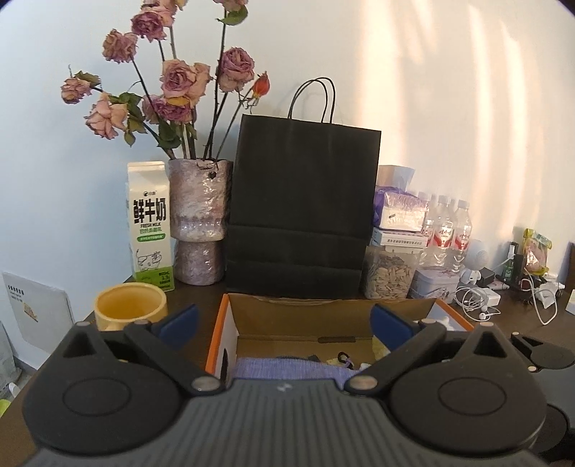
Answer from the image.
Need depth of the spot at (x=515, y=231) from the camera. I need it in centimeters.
62.8 centimeters
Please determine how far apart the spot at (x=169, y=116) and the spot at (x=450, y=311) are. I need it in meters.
0.519 meters
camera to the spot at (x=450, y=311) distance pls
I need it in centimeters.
34.0 centimeters
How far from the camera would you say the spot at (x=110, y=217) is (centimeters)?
57.6 centimeters
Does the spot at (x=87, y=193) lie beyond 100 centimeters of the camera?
no
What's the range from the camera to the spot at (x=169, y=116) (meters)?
0.351 meters
